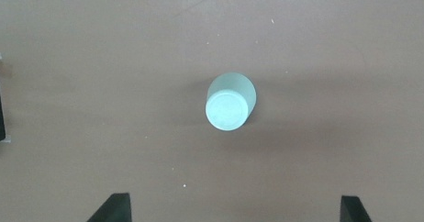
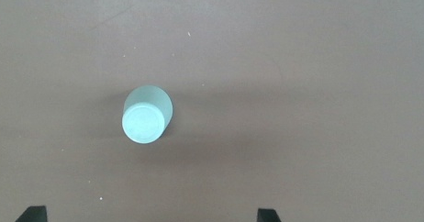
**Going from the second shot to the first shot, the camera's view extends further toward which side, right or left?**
left

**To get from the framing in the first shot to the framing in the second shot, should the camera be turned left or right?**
right

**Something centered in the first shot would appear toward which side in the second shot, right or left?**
left

